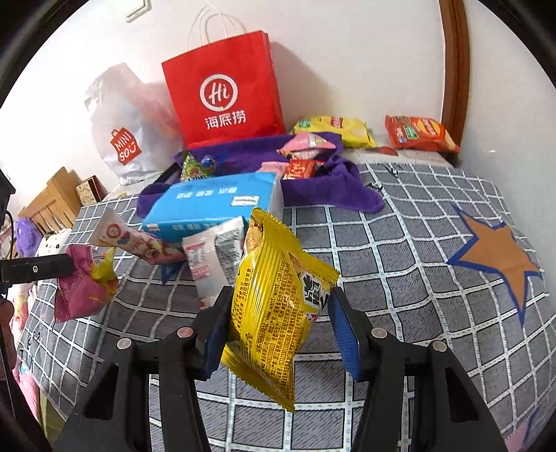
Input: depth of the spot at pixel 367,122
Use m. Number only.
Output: 0.474
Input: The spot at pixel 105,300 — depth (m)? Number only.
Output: 0.138
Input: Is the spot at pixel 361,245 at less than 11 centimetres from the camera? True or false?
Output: false
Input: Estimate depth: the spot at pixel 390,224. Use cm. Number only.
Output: 22.7
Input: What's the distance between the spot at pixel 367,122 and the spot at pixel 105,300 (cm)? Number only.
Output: 62.2
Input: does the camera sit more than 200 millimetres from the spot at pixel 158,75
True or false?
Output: true
